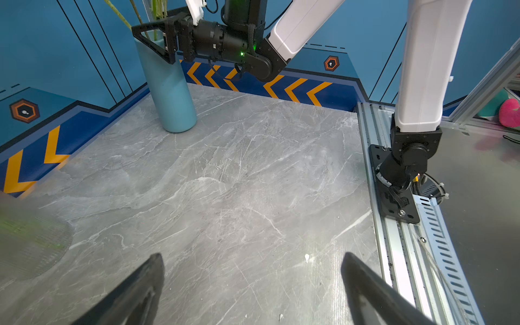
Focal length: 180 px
Query: Shift needed to aim at the blue vase at (168, 92), excluding any forward motion, in inches?
Result: left by 7.8 inches, up by 1.0 inches
Query: The blue vase at (168, 92): how far in front of the fingers, along the direction the hand points, in inches?
Result: approx. 15.7 inches
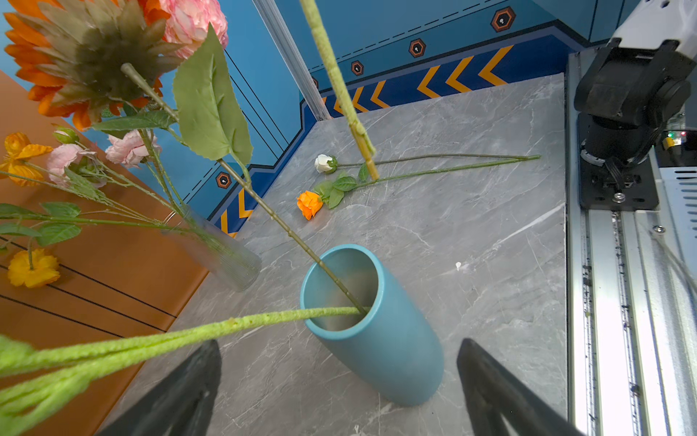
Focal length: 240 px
Query: The blue vase at (392, 351): how far in front of the fingers, along the direction the hand points, in inches?
Result: approx. 2.5 inches
